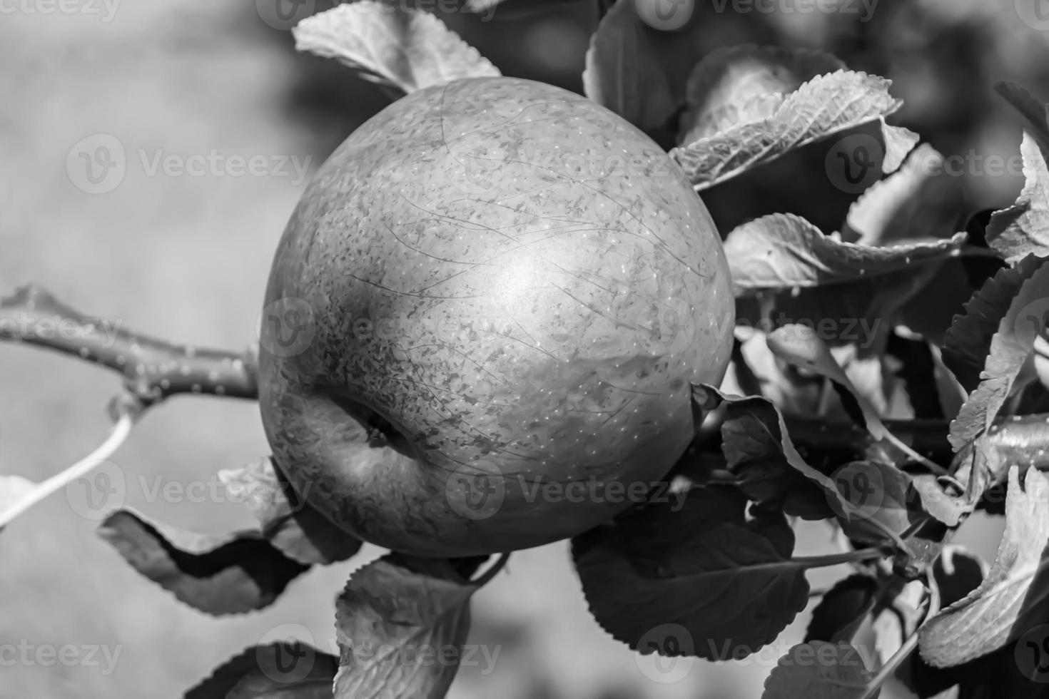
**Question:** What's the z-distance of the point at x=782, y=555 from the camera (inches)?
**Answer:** Approx. 10.1 in.

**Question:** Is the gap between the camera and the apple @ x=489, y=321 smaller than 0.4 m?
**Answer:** Yes.

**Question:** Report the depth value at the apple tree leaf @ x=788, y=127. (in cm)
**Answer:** Approx. 24.6 cm.

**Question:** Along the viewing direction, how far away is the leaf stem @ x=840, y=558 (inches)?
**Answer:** Approx. 9.5 in.

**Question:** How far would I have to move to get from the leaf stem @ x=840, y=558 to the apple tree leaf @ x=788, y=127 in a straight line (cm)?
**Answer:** Approx. 7.4 cm.

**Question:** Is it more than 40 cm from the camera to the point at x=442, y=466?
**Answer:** No.

